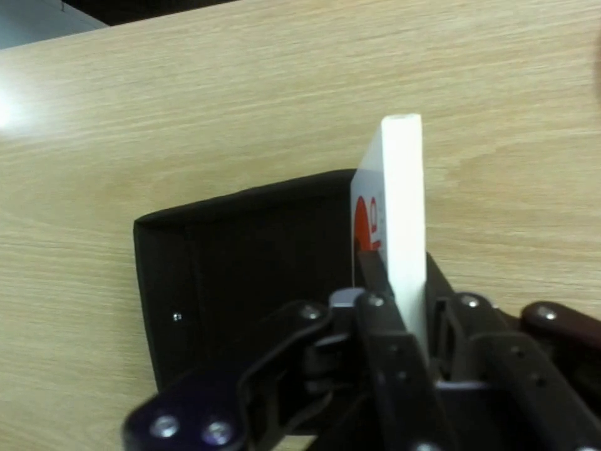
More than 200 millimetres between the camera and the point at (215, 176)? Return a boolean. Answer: true
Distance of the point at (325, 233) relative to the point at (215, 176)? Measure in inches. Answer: The distance of the point at (215, 176) from the point at (325, 233) is about 3.9 inches.
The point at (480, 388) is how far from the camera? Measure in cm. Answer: The estimated depth of the point at (480, 388) from the camera is 9.5 centimetres.
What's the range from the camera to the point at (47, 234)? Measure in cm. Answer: In camera coordinates, the point at (47, 234) has a depth of 41.9 centimetres.
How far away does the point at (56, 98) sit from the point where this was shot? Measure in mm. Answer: Looking through the camera, the point at (56, 98) is about 411 millimetres away.
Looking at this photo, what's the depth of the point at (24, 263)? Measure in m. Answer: The point at (24, 263) appears at a camera distance of 0.430 metres.
